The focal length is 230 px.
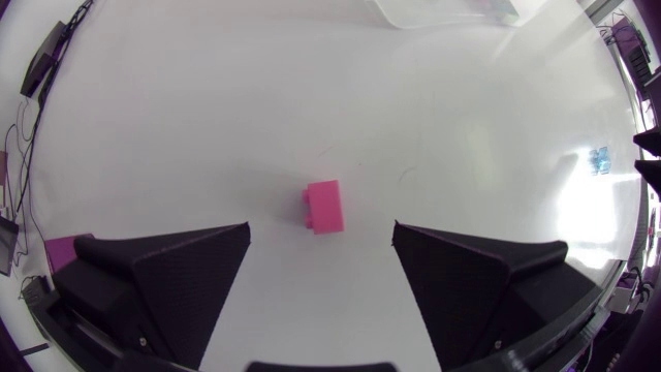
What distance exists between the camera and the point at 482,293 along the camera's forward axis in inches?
1.74

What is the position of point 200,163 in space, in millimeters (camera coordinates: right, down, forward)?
(-100, -4, 178)

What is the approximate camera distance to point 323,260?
0.544 ft

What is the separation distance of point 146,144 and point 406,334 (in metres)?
0.297

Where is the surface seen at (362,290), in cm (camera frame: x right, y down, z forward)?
(3.2, 9.4, 16.2)

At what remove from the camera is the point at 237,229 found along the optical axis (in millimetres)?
93

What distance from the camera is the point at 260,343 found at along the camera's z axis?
156mm

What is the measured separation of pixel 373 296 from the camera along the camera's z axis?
6.32 inches

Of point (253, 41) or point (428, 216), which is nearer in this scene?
point (428, 216)

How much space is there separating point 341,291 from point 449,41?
0.253m

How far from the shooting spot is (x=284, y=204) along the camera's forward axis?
17.2 centimetres

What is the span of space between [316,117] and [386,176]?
0.071 metres

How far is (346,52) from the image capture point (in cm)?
18.7

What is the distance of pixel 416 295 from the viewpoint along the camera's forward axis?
7.9cm

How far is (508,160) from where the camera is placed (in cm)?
17.1

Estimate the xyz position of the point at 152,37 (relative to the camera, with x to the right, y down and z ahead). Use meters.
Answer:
(-0.209, -0.163, 0.201)

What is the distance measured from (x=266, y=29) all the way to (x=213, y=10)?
0.083 metres

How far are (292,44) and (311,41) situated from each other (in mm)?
17

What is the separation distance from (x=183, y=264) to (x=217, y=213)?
0.406 feet

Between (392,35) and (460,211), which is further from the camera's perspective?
(392,35)
